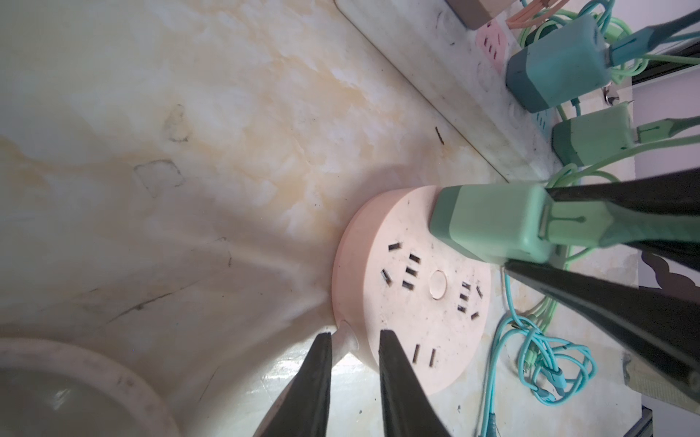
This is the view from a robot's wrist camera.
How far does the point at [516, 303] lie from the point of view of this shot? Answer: 23.2 cm
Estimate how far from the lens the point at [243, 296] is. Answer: 10.4 cm
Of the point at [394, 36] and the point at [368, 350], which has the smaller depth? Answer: The point at [368, 350]
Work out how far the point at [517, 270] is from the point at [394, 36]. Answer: 13.0 cm
